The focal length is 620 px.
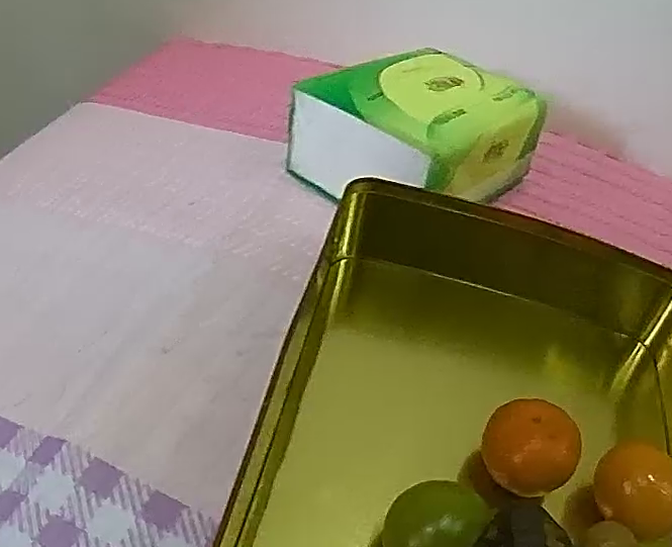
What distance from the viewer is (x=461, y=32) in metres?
0.463

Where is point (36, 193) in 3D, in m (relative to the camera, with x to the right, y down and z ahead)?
(-0.172, -0.053, 0.336)

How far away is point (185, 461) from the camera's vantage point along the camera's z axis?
0.216m

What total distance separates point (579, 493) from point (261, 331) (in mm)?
153

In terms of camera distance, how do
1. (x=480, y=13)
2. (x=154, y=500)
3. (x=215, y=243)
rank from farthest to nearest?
(x=480, y=13), (x=215, y=243), (x=154, y=500)

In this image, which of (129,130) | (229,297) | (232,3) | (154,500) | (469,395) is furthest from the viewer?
(232,3)

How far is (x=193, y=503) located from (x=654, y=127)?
1.441 ft

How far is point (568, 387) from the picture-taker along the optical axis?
0.893 feet

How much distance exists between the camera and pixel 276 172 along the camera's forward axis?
37.2 cm

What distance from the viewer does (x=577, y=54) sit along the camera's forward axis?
43.8cm

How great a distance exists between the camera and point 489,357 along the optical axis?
0.278 metres

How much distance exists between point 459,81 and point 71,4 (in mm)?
407

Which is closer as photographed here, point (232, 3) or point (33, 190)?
point (33, 190)

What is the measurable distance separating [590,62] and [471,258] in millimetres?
249

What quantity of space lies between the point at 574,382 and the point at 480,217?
0.087 m

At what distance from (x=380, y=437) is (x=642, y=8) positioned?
37.9cm

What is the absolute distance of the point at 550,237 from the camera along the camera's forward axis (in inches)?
11.18

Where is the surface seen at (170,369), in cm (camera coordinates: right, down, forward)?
(-6.8, 3.9, 24.9)

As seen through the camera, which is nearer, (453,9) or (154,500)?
(154,500)

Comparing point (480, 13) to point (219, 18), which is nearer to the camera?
point (480, 13)

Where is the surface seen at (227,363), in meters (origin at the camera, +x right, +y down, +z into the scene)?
(-0.045, 0.037, 0.255)

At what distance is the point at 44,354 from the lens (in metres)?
0.247

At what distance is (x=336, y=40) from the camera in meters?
0.502
